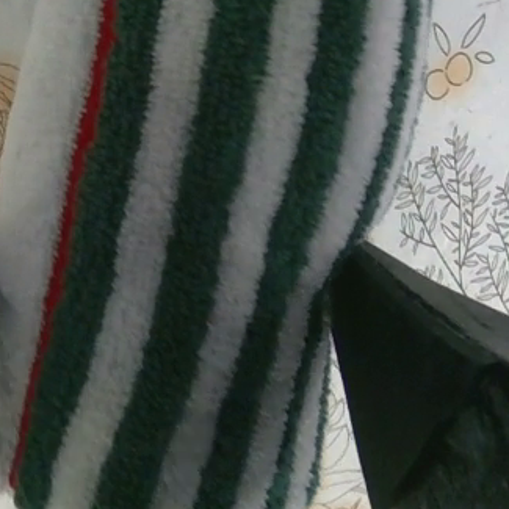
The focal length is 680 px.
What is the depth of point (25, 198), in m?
0.114
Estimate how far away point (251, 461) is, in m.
0.126
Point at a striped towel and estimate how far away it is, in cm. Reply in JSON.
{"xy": [215, 108], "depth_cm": 10.7}
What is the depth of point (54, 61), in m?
0.108
